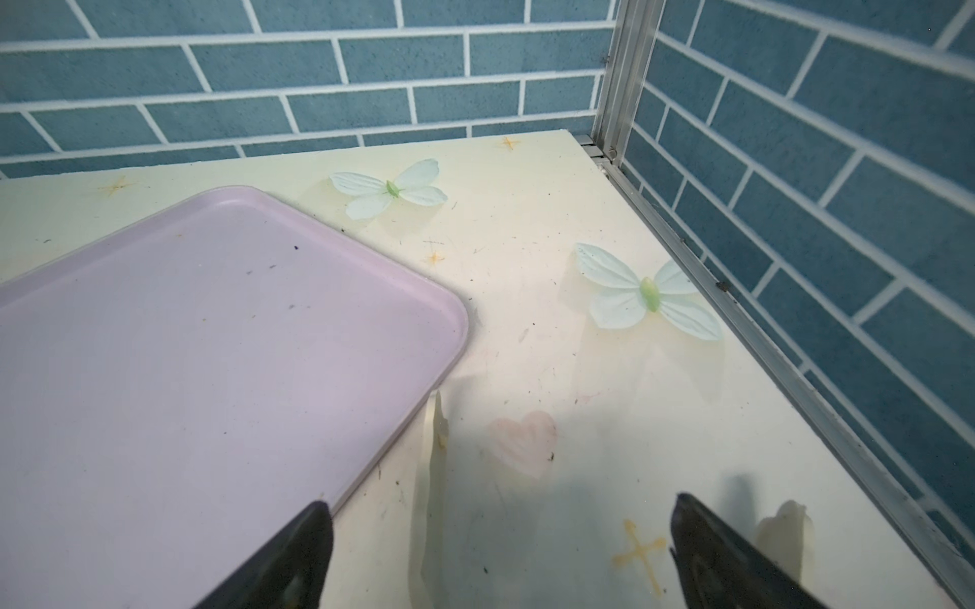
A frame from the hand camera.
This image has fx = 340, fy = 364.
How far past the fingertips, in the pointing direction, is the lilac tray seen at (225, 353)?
111mm.
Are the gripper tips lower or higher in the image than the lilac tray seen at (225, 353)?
Lower.
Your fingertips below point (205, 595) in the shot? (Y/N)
N.
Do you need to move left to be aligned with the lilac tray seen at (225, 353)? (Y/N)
Y.
